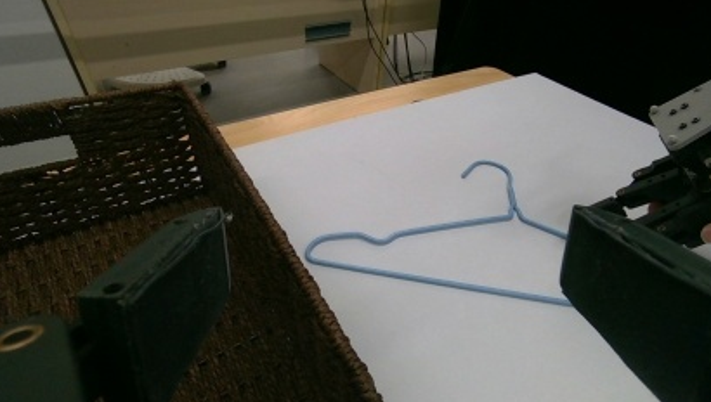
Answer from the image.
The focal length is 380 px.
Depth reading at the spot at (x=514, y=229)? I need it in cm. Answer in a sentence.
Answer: Along the camera's viewing axis, the spot at (x=514, y=229) is 37.2 centimeters out.
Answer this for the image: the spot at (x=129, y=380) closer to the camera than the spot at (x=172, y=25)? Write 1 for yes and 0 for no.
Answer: 1
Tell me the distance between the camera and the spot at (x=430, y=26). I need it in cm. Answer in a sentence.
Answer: From the viewpoint of this photo, the spot at (x=430, y=26) is 174.2 centimeters away.
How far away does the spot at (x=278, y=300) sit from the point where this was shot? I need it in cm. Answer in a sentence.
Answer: The distance between the lens and the spot at (x=278, y=300) is 23.5 centimeters.
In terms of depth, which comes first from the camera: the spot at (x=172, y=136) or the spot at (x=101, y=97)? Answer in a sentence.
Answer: Checking the spot at (x=172, y=136) against the spot at (x=101, y=97), the one with less depth is the spot at (x=101, y=97).
